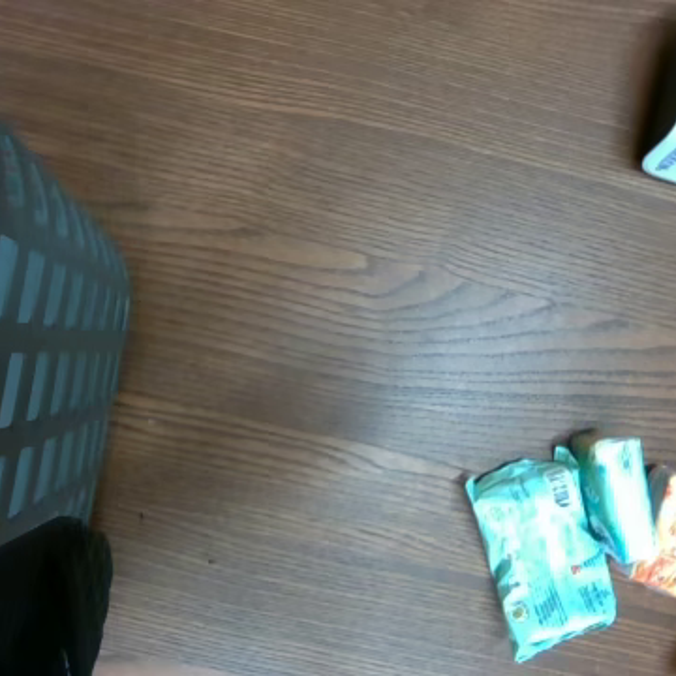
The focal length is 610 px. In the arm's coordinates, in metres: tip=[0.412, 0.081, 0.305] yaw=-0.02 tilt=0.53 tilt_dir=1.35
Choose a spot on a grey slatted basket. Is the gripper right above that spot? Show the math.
Grey slatted basket: pixel (23, 273)
Going straight down, the gripper lands at: (335, 417)
Offset right in the picture: about -0.109 m
Offset up in the picture: about 0.061 m
Picture right, in the arm's axes = (cos(yaw), sin(yaw)) = (cos(-0.02), sin(-0.02)) = (1.000, -0.020)
Picture up, in the arm's axes = (-sin(yaw), cos(yaw)) = (0.020, 1.000)
Move = offset right * picture right + offset up * picture up = -0.109 * (1.000, -0.020) + 0.061 * (0.020, 1.000) = (-0.108, 0.063) m
New position = tip + move = (0.412, 0.081) + (-0.108, 0.063) = (0.304, 0.144) m
Length of the move = sqrt((-0.108)^2 + 0.063^2) = 0.125 m
Lined up (within 0.02 m)? 0.125 >= 0.02, so no
